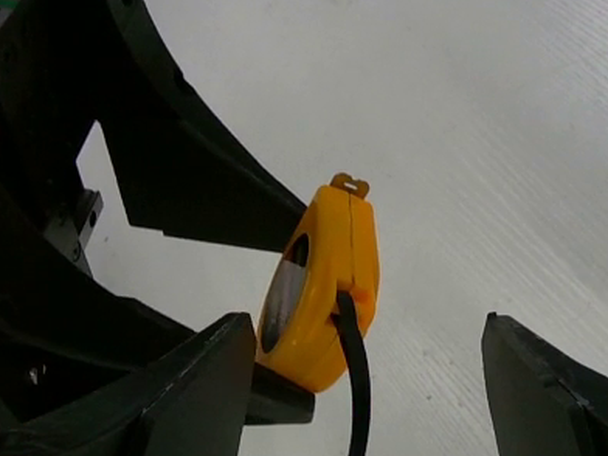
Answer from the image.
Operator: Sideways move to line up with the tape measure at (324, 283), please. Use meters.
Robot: left by 0.011 m
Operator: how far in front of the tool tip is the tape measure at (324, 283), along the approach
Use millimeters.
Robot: roughly 21 mm
